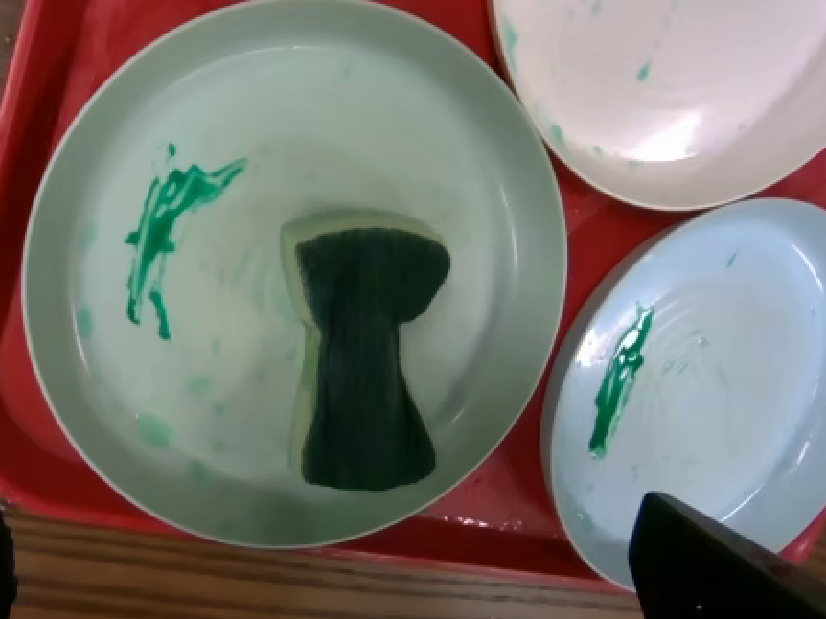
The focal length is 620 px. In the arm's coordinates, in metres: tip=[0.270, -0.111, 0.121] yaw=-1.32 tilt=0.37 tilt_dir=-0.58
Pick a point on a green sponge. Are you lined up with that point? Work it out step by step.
Green sponge: pixel (367, 257)
Going straight down, the gripper lands at: (216, 327)
Gap right in the image ≈ 0.043 m
Gap up in the image ≈ 0.027 m
Image right, in the arm's axes = (cos(yaw), sin(yaw)) = (cos(-1.32), sin(-1.32)) = (0.248, -0.969)
Image up, in the arm's axes = (-sin(yaw), cos(yaw)) = (0.969, 0.248)
Move = gap right × image right + gap up × image up = 0.043 × (0.248, -0.969) + 0.027 × (0.969, 0.248) = (0.037, -0.035) m
Target = tip + move = (0.270, -0.111) + (0.037, -0.035) = (0.307, -0.146) m
Distance to move = √(0.037² + (-0.035)²) = 0.051 m
Lined up (within 0.02 m)? 0.051 ≥ 0.02, so no
